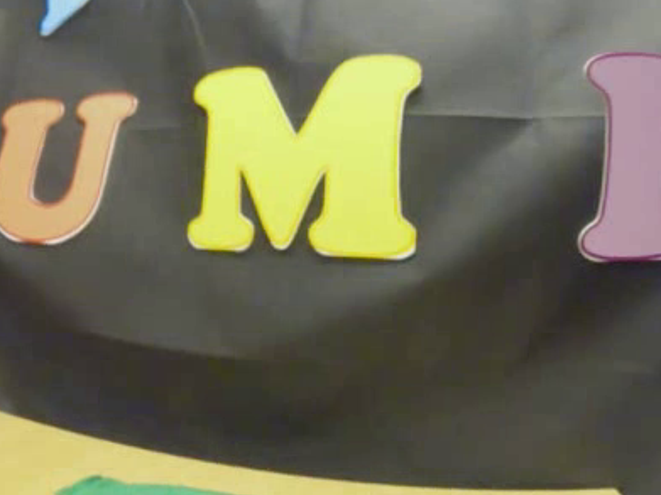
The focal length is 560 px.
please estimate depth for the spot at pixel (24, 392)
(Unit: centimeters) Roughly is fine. I'd say 85 cm.
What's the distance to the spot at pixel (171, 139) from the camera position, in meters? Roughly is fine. The camera is 0.81 m from the spot at pixel (171, 139).
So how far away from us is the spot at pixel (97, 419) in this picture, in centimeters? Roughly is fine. Looks like 81 cm.
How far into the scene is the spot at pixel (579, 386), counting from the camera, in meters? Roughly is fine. The spot at pixel (579, 386) sits about 0.63 m away.
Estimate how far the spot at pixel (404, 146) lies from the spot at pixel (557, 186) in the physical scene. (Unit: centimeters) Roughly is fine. I get 21 cm.
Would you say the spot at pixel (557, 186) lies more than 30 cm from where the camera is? yes
